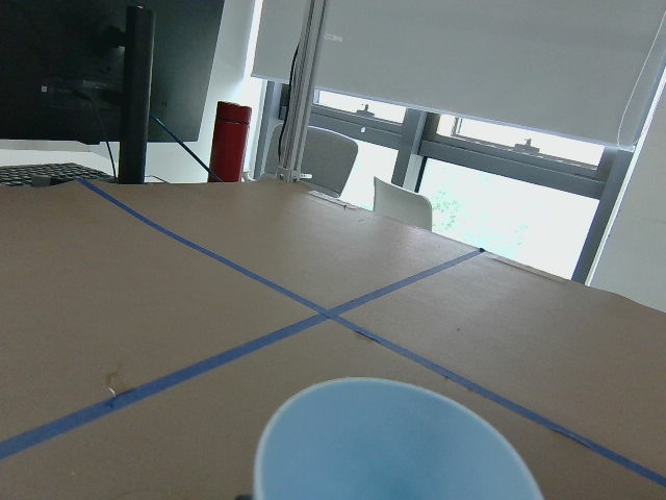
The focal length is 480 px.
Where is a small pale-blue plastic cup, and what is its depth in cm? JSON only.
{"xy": [350, 438], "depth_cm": 18.3}
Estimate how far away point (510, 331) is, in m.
0.45
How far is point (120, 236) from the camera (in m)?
0.47
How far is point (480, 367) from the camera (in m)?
0.37
